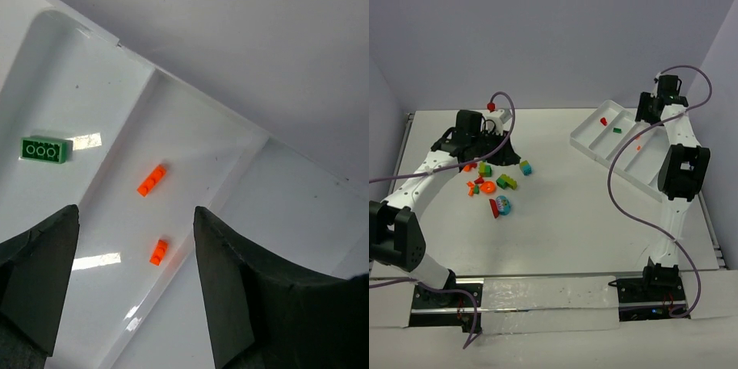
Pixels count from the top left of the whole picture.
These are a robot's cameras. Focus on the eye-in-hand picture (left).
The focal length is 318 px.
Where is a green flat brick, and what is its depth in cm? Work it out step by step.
Location: (44, 150)
Edge pixels: (21, 146), (71, 152)
Size in pixels = sqrt((71 - 21)**2 + (152 - 146)**2) = 50 px
True size ~ 3.7 cm
Depth = focal length * true size / size in pixels = 318 * 3.7 / 50 = 23.5 cm
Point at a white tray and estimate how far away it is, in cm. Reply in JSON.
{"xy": [204, 167], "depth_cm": 22.6}
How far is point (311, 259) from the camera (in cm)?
22.7
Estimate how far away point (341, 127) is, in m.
0.212
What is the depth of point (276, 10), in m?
0.207
